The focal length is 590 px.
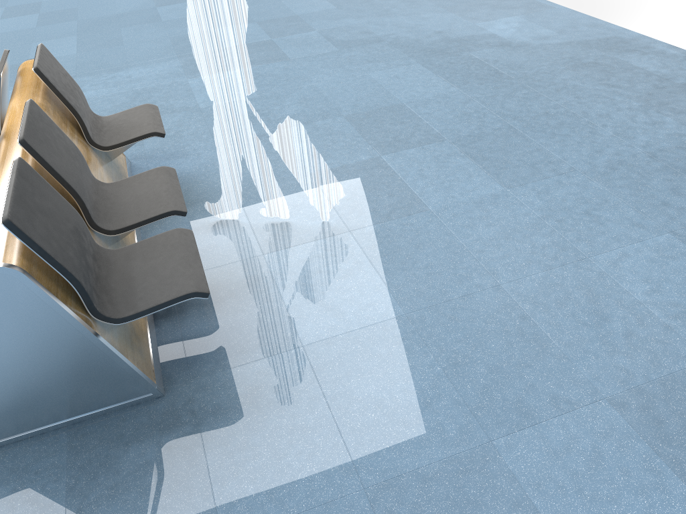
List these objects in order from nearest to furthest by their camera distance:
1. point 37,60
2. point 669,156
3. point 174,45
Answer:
point 37,60, point 669,156, point 174,45

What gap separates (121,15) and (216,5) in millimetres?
5571

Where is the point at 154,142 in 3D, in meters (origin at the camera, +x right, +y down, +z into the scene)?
(-1.39, -0.84, 4.39)

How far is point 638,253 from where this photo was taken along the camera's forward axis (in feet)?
9.61

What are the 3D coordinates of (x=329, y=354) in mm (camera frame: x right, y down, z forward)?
(-59, 418, 2547)

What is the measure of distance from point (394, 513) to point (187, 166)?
111 inches

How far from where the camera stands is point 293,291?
2901 mm

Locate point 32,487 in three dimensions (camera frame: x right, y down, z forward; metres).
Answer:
(-1.12, 0.83, 2.14)

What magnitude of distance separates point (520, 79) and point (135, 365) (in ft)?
12.6

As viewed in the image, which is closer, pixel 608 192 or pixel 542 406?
pixel 542 406

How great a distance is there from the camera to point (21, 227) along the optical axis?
1.95m

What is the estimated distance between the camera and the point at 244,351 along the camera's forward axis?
2600 millimetres

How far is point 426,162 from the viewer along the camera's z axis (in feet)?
12.6

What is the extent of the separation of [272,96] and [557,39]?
2.73 m

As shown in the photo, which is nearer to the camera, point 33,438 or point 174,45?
point 33,438

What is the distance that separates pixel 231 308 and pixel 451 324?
3.40 ft

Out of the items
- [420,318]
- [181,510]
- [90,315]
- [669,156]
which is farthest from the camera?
[669,156]

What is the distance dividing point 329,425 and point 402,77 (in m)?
3.58

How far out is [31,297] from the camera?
6.54ft

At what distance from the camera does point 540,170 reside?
364cm

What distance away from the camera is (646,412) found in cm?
219

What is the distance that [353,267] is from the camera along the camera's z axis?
119 inches

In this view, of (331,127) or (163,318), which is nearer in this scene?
(163,318)
